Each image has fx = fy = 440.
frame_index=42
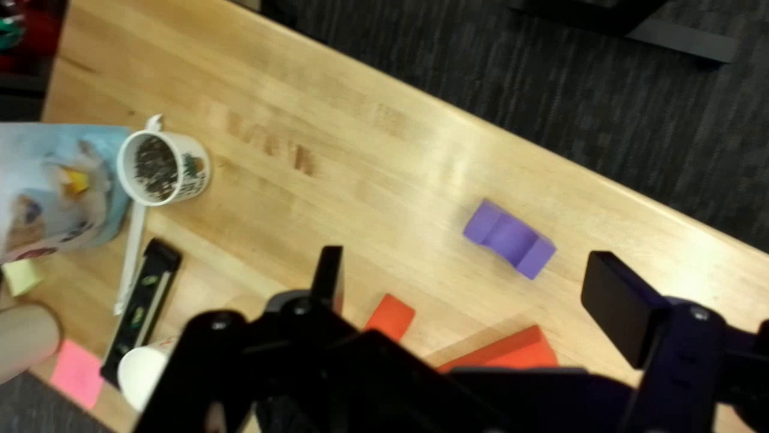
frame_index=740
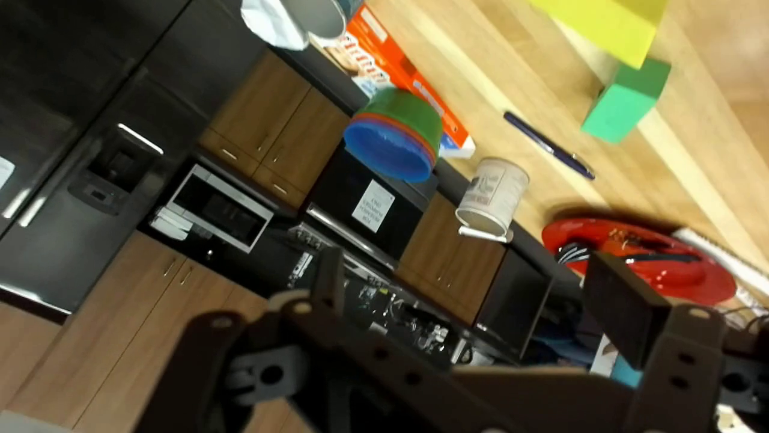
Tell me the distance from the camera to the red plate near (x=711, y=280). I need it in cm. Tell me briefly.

60.9 cm.

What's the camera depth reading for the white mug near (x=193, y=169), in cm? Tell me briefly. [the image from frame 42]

I'd say 47.2 cm.

